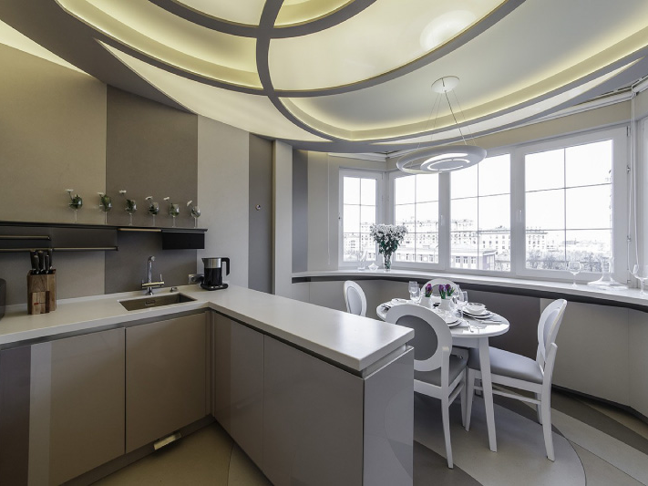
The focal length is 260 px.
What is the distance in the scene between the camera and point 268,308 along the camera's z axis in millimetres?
1625

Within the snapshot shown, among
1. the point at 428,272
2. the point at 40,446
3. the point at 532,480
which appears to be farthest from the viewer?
the point at 428,272

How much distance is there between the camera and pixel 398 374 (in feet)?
3.67

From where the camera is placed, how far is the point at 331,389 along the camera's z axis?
1.04 meters

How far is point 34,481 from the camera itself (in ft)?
4.08

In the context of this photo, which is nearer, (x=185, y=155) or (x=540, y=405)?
(x=540, y=405)

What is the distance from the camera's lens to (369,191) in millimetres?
4050

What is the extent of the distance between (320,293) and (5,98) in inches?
125

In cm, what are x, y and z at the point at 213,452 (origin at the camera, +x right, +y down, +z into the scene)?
(-73, 139, 169)

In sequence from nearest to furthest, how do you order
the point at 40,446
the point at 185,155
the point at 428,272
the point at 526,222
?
the point at 40,446 → the point at 185,155 → the point at 526,222 → the point at 428,272

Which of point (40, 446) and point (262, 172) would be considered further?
point (262, 172)

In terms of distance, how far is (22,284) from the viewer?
164 cm

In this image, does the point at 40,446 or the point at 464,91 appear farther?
the point at 464,91

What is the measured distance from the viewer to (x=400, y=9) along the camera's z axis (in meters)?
1.54

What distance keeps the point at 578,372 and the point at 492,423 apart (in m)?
1.31

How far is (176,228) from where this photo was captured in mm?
2196

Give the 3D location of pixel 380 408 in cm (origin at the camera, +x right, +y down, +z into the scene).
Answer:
(22, 65, 101)

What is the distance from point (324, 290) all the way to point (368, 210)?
1450 millimetres

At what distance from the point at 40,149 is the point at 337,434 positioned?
8.21ft

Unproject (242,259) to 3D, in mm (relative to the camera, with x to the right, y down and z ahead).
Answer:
(-890, 179, 2797)

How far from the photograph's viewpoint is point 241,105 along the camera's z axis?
2.34m

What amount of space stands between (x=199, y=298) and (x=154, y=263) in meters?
0.63

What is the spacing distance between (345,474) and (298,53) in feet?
8.04
